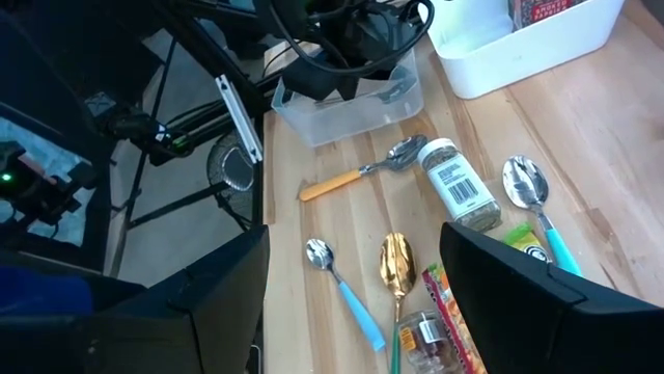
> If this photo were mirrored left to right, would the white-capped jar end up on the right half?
no
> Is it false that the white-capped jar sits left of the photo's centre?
yes
